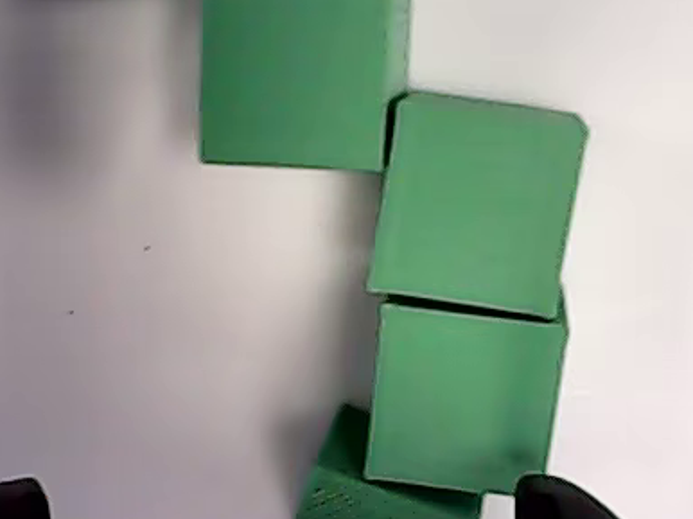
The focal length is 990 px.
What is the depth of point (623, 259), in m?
0.122
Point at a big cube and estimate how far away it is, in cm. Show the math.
Location: (483, 173)
Edge pixels: (462, 303), (494, 102)
Size in the image = √((494 − 462)² + (303 − 102)²) = 204 px
Actual size ≈ 2.2 cm
Depth = focal length × actual size / size in the image = 990 × 2.2 / 204 = 10.7 cm
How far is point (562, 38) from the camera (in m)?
0.116
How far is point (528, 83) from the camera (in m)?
0.118
